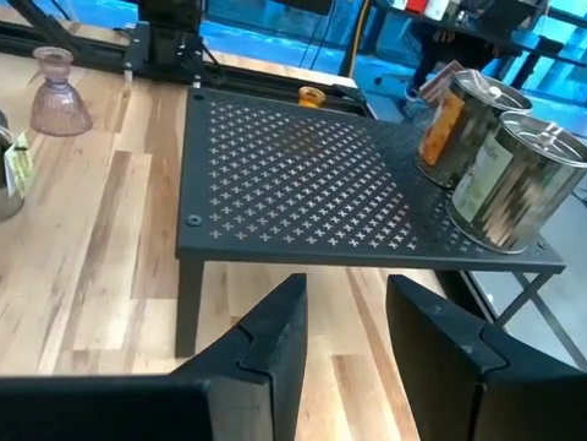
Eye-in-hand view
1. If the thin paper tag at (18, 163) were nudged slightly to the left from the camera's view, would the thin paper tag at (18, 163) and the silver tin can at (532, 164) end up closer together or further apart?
further apart
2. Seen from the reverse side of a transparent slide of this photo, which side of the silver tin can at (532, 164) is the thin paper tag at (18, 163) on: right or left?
right
